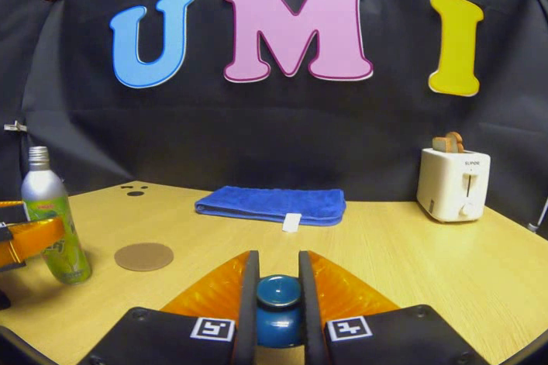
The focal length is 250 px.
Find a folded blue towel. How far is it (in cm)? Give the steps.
Pixel: (270, 205)
Endpoints: (195, 203), (345, 208)
Size in the image = sqrt((345 - 195)**2 + (208 - 203)**2) = 150 px
Physical size ~ 37.1 cm
Distance = focal length * physical size / size in the image = 250 * 37.1 / 150 = 61.8 cm
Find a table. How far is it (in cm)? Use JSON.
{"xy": [400, 256], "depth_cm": 33.8}
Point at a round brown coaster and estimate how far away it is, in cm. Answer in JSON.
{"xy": [144, 256], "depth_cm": 32.3}
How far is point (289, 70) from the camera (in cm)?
62.2
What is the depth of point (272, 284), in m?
0.10
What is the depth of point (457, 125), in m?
0.56
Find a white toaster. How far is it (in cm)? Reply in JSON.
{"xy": [453, 183], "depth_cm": 42.1}
